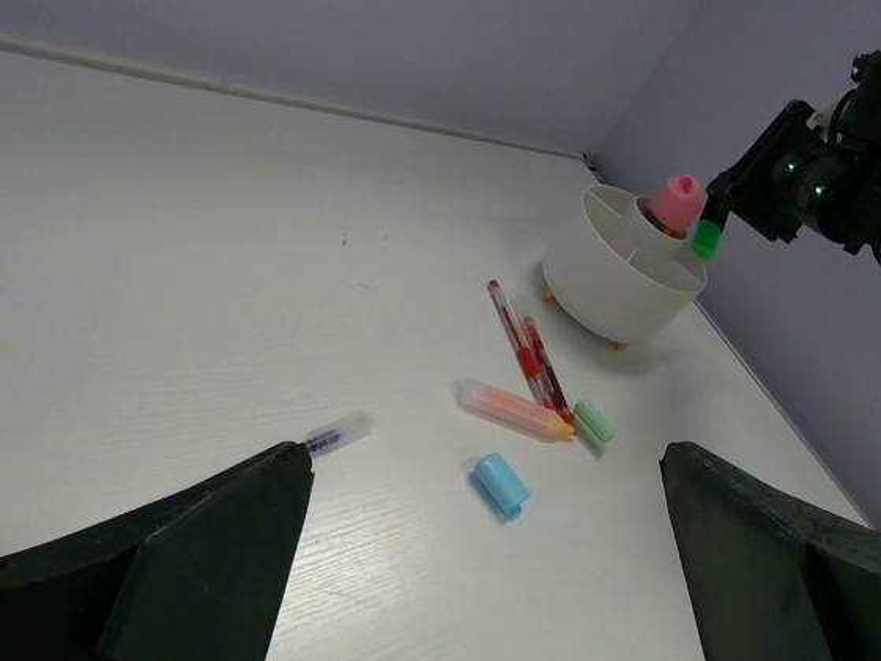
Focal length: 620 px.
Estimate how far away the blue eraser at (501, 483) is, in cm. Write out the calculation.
Actual size ≈ 4.3 cm
Endpoints: (482, 458), (520, 508)
Size in the image = √((520 − 482)² + (508 − 458)²) = 63 px
Depth = focal length × actual size / size in the image = 620 × 4.3 / 63 = 42.3 cm
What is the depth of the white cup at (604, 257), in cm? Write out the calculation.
Actual size ≈ 13.4 cm
Endpoints: (567, 222), (670, 319)
Size in the image = √((670 − 567)² + (319 − 222)²) = 141 px
Depth = focal length × actual size / size in the image = 620 × 13.4 / 141 = 58.9 cm
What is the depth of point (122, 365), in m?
0.35
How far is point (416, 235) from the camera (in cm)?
57.3
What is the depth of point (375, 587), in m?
0.35
